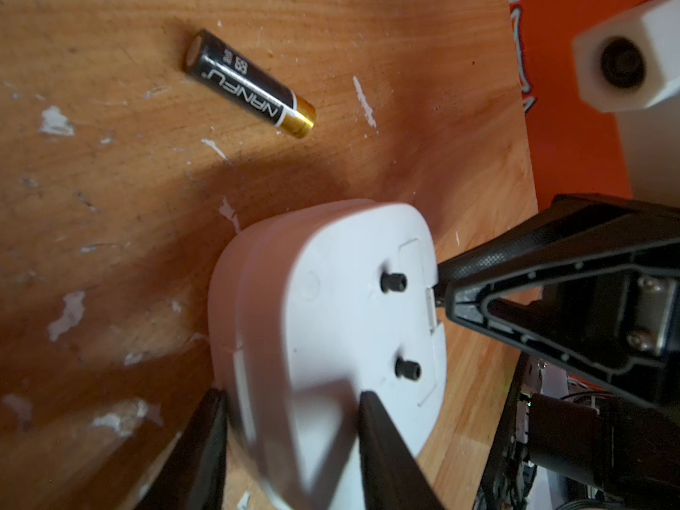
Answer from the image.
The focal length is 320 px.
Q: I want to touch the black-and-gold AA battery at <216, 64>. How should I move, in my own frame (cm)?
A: 2.6 centimetres to the left, 8.4 centimetres up, 4.6 centimetres forward
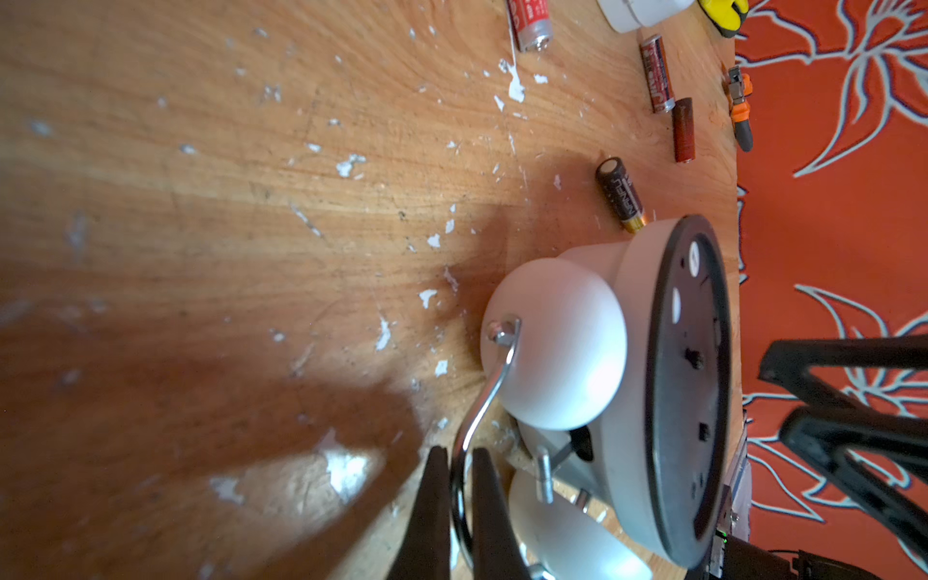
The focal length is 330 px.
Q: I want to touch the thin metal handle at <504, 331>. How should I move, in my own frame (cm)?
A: 1.0 centimetres to the right, 3.2 centimetres up, 1.8 centimetres forward
